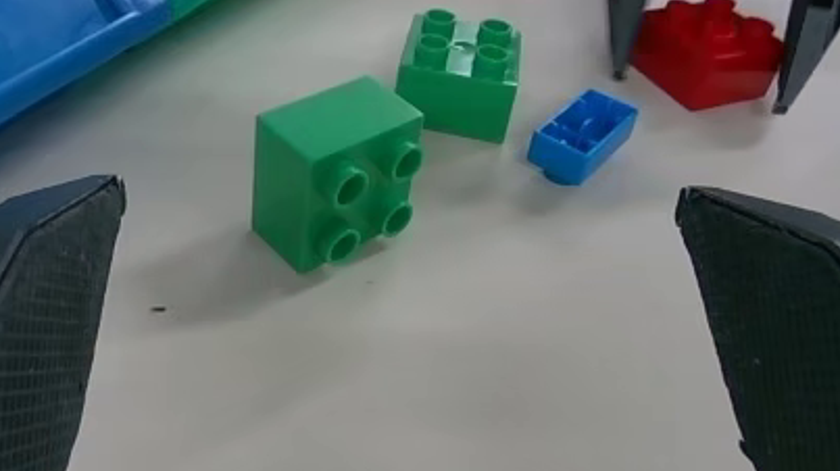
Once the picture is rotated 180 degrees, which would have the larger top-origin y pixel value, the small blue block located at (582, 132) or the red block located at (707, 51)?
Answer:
the red block
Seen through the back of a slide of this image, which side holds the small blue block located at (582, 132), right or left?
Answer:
left
